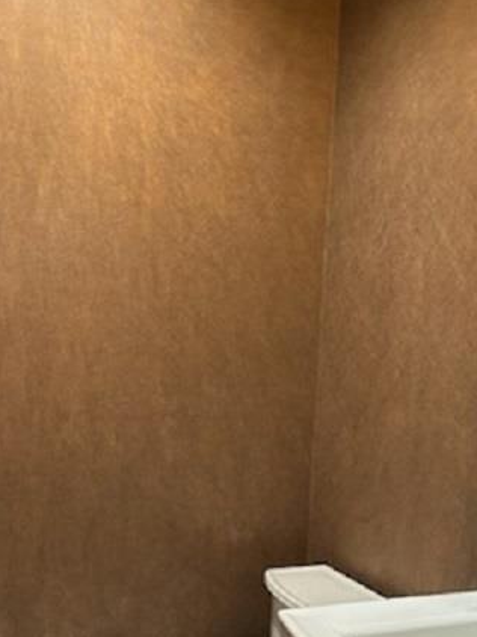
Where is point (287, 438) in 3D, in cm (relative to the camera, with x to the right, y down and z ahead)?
(13, 31, 229)

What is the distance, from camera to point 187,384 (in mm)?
2186

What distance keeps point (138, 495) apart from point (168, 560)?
0.59ft

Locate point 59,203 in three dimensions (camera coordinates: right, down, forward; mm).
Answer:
(-393, -252, 2077)

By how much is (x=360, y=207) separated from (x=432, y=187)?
0.28 meters

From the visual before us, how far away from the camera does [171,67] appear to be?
85.7 inches

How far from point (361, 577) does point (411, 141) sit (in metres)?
1.01

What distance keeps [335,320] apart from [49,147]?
0.78 metres

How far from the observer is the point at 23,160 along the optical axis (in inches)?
80.8

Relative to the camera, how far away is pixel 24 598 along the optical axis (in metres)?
2.05

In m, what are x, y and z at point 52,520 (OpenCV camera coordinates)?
(-0.42, 0.46, 2.07)

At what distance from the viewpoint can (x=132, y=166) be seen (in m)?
2.14

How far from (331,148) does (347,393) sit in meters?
0.63

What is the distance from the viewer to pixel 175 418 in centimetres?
218

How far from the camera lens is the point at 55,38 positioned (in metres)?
2.08

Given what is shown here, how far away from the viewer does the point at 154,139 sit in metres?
2.16

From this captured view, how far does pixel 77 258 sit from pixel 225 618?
0.95m

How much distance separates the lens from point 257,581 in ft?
7.41
